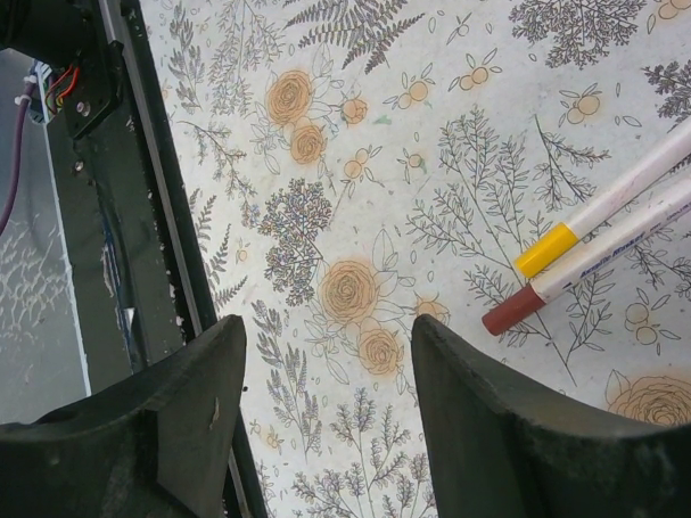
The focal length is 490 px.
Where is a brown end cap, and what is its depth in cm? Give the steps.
Position in the image: (525, 302)
Endpoints: (486, 328), (536, 295)
Apparent size = √((536 − 486)² + (328 − 295)²) = 60 px
Physical size ≈ 3.0 cm
Distance = focal length × physical size / apparent size = 490 × 3.0 / 60 = 24.5 cm
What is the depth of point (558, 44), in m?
0.256
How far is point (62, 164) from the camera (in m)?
0.488
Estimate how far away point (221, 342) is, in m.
0.119
